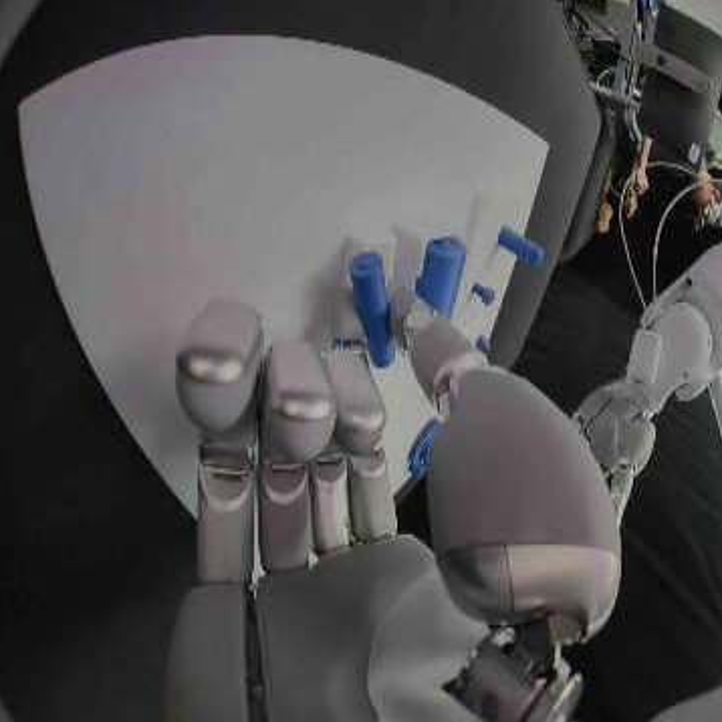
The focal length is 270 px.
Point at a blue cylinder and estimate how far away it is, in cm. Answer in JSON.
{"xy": [442, 263], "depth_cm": 14.2}
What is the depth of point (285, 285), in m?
0.113
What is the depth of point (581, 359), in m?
1.376
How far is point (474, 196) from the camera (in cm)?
18.8
